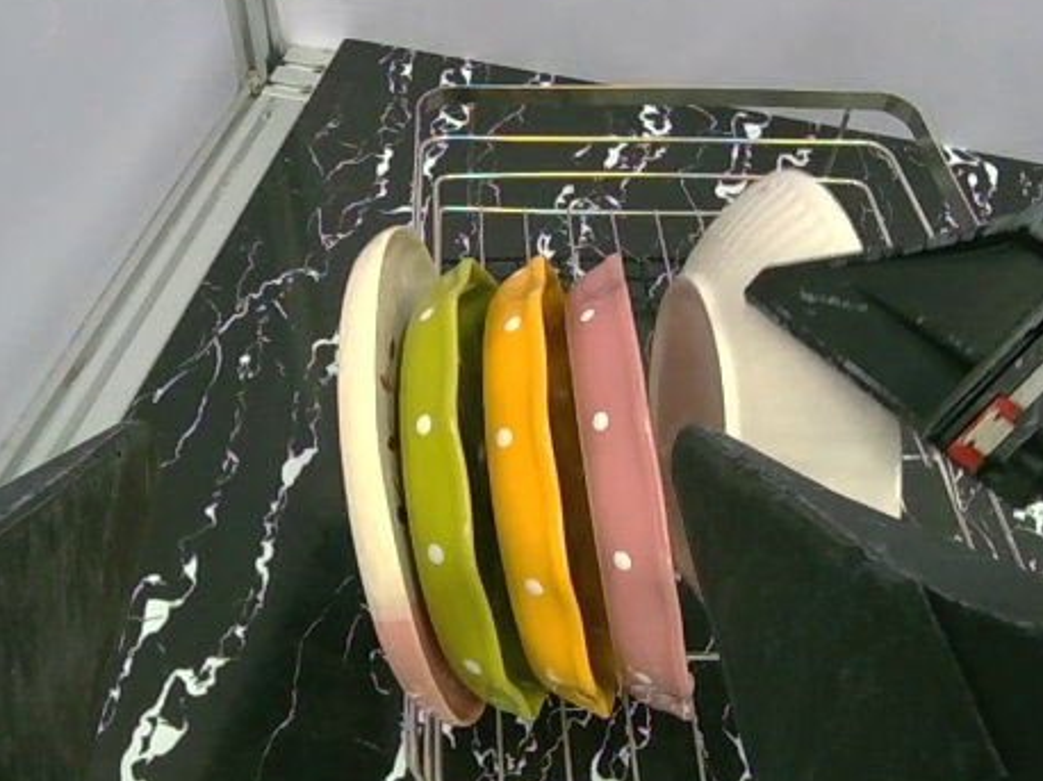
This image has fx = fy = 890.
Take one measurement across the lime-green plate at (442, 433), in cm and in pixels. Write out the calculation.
Actual size ~ 15.8 cm
Edges: (438, 284), (487, 702)
Size in pixels = sqrt((487 - 438)**2 + (702 - 284)**2) = 421 px
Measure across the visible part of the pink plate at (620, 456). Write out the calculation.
Actual size ~ 16.8 cm
Edges: (592, 273), (658, 707)
Size in pixels = sqrt((658 - 592)**2 + (707 - 273)**2) = 439 px
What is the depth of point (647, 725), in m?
0.42
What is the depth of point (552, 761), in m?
0.41
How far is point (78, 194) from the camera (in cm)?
58.9
